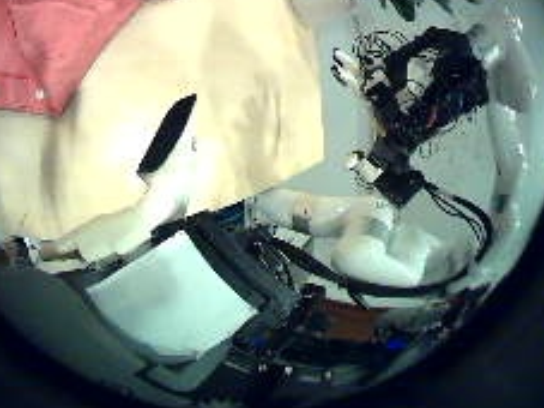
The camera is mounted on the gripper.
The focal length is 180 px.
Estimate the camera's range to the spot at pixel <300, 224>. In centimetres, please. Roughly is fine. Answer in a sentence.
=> The camera is 43 centimetres from the spot at pixel <300, 224>.
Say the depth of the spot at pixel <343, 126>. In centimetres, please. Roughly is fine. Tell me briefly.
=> Estimated at 96 centimetres.
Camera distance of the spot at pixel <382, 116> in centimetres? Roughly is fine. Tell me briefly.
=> Roughly 19 centimetres from the viewpoint.
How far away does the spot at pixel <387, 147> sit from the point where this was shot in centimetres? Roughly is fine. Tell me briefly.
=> Depth: 23 centimetres.
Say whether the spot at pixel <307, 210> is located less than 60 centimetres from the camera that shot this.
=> yes
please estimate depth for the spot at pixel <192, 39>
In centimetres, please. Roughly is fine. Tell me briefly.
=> Approximately 18 centimetres.
